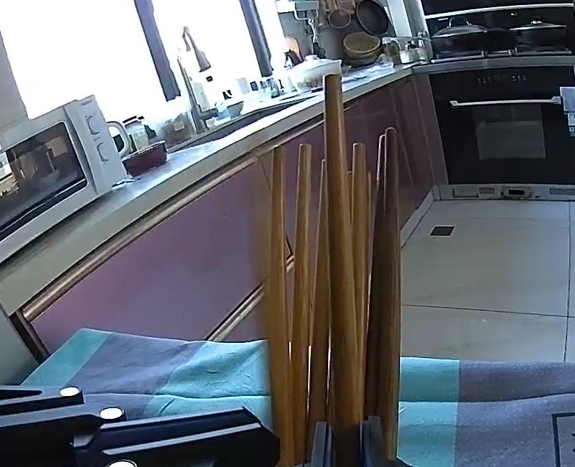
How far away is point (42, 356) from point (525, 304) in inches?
58.32

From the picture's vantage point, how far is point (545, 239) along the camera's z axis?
1.737 meters

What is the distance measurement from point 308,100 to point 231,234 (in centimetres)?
83.1

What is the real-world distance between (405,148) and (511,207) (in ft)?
2.113

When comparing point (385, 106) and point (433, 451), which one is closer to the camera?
point (433, 451)

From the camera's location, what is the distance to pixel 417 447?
23.5 centimetres

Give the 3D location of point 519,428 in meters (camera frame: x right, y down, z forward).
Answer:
(0.139, 0.113, 0.218)

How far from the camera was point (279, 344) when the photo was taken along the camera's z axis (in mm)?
127

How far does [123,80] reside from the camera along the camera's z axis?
5.303 feet

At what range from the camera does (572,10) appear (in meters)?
1.811

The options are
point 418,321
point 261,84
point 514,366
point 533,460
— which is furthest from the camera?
point 261,84

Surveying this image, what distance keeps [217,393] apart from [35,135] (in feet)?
2.616

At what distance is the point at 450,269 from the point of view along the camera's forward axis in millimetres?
1750

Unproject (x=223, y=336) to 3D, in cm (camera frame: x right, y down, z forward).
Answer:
(-15.4, 24.0, 101.9)

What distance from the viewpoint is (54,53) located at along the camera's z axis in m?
1.342

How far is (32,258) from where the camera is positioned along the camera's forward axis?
0.731 m

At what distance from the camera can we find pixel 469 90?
6.724 feet

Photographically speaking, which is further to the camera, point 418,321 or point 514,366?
point 418,321

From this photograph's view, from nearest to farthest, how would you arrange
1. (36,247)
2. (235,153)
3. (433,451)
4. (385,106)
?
1. (433,451)
2. (36,247)
3. (235,153)
4. (385,106)

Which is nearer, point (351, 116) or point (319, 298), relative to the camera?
point (319, 298)

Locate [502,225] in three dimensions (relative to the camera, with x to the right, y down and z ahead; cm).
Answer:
(103.4, -7.2, 197.4)

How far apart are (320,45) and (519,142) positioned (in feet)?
4.008

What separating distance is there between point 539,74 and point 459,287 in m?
1.167
